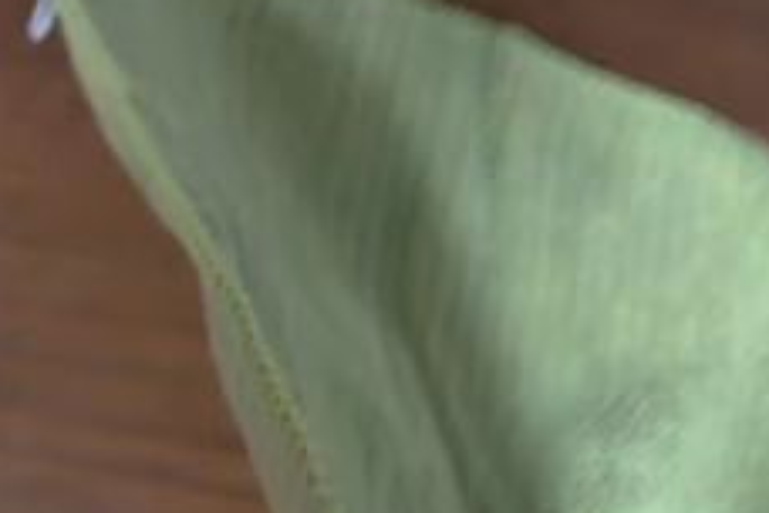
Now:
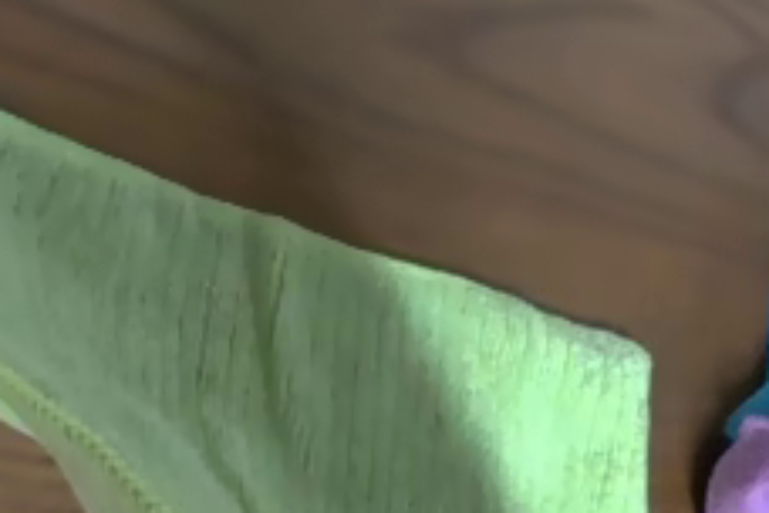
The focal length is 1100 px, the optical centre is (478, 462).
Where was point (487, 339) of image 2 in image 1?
[719, 183]
